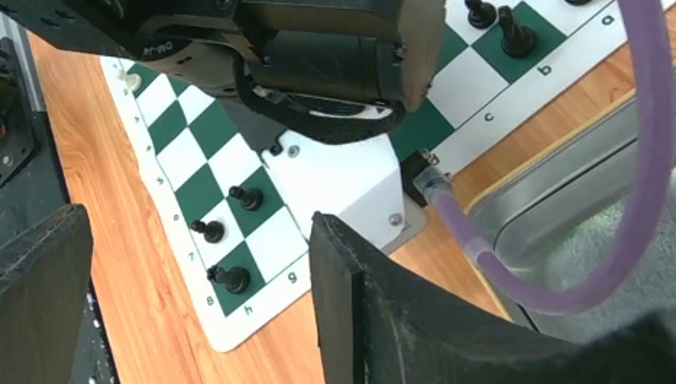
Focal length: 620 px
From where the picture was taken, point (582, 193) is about 32.1 cm away.
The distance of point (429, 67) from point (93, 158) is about 40.2 cm.
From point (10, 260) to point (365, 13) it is 11.1 cm.
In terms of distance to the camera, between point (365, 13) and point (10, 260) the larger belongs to point (365, 13).
